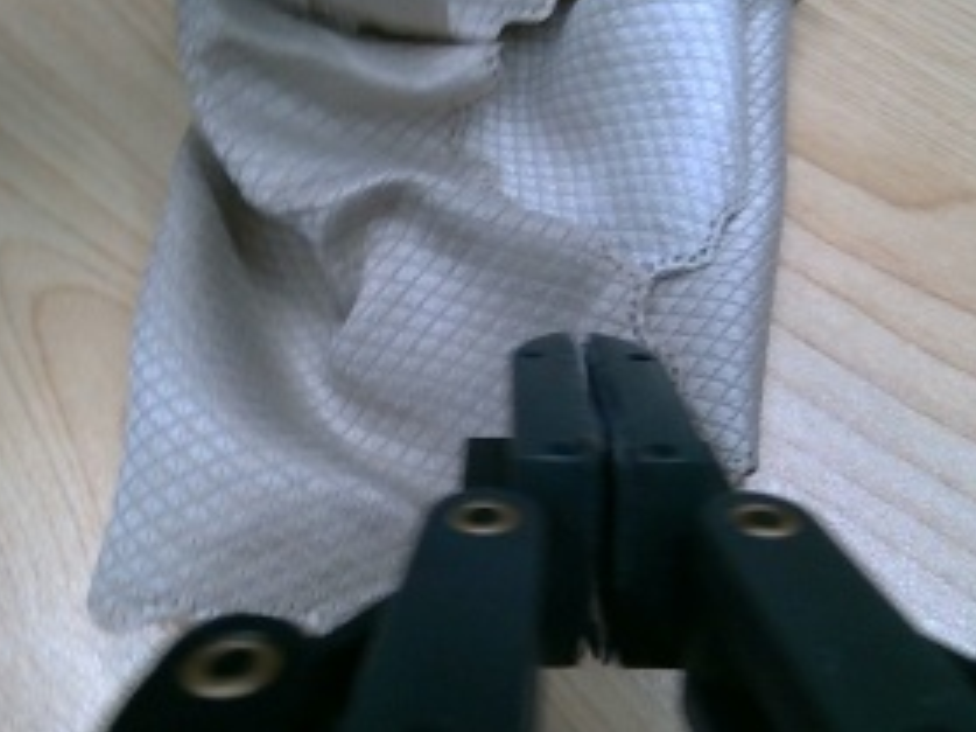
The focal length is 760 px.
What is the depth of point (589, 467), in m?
0.07
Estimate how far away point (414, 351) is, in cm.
10.4
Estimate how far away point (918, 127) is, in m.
0.14
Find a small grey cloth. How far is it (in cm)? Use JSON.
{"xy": [477, 173], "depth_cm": 11.7}
